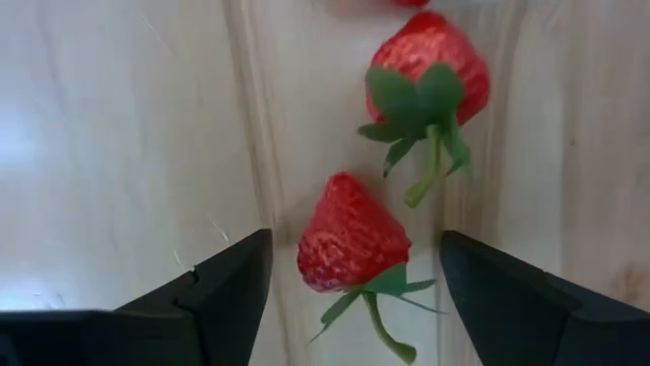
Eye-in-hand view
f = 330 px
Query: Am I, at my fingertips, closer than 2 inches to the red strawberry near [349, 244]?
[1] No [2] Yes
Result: 2
